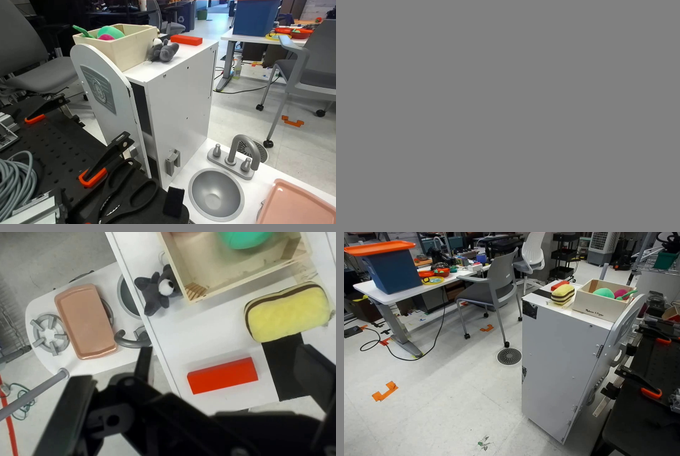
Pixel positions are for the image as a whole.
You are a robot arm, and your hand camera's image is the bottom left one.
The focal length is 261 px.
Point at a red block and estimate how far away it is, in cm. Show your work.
Position in the image: (223, 376)
Endpoints: (189, 384), (254, 368)
Size in the image = √((254 - 189)² + (384 - 368)²) = 67 px
Real size ≈ 9.1 cm
Depth = focal length × real size / size in the image = 261 × 9.1 / 67 = 35.4 cm
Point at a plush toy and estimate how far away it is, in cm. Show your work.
Position in the image: (287, 311)
Endpoints: (280, 291), (294, 334)
Size in the image = √((294 - 280)² + (334 - 291)²) = 45 px
Real size ≈ 5.1 cm
Depth = focal length × real size / size in the image = 261 × 5.1 / 45 = 29.6 cm
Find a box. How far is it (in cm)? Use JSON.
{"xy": [214, 267], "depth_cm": 33.1}
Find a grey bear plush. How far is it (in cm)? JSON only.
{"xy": [159, 290], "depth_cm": 31.9}
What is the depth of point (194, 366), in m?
0.374
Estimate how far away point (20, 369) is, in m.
1.541
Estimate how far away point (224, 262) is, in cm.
32.6
